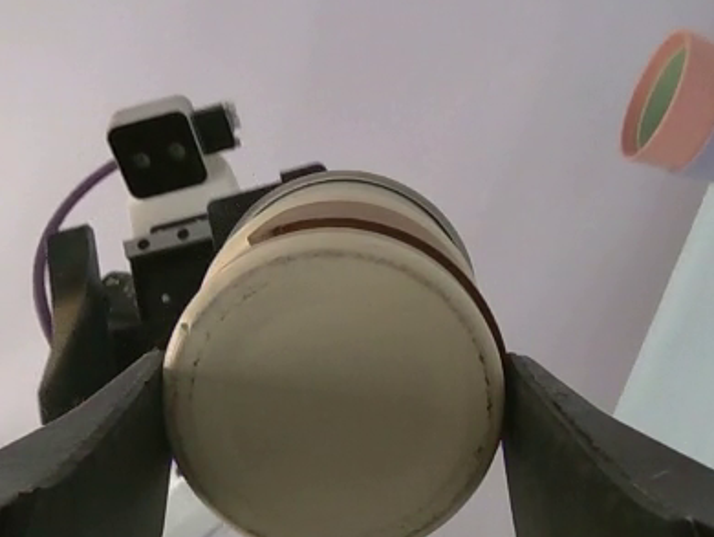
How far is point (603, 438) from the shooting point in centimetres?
9.5

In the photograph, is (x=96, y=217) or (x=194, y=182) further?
(x=96, y=217)

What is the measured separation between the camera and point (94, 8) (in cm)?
78.1

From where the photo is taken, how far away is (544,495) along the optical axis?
0.11 m

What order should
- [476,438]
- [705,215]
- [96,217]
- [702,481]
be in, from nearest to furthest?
[702,481] < [476,438] < [705,215] < [96,217]

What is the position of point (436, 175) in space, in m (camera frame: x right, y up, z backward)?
(0.088, 0.103, -0.798)

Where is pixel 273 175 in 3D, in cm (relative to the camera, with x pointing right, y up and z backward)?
(-9.4, 10.6, -81.3)

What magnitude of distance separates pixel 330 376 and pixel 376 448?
0.053 feet

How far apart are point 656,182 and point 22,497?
79.9cm

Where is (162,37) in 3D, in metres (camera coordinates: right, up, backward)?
(-0.214, 0.252, -0.784)

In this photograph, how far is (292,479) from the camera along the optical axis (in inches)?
5.16

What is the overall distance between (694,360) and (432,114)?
0.36 meters

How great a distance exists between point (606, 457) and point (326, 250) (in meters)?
0.06

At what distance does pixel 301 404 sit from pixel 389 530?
0.03 m

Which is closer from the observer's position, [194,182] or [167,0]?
[194,182]

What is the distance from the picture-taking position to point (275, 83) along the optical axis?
0.79 meters

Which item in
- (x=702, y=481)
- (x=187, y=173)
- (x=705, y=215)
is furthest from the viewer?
(x=705, y=215)

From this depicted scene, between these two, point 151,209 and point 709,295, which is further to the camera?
point 709,295

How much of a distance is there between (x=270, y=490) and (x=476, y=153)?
693 millimetres

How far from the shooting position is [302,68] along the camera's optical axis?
781 mm

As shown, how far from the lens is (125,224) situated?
0.83 m

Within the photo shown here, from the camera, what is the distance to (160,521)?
4.82 inches

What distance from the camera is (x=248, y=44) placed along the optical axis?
77.9 cm
